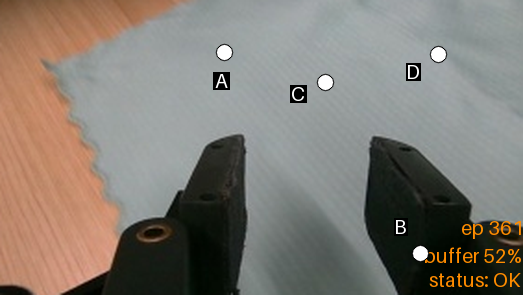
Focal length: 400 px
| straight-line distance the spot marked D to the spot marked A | 0.087 m |
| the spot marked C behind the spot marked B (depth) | 0.086 m |
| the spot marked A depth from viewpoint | 0.173 m |
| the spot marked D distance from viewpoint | 0.157 m |
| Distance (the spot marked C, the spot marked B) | 0.097 m |
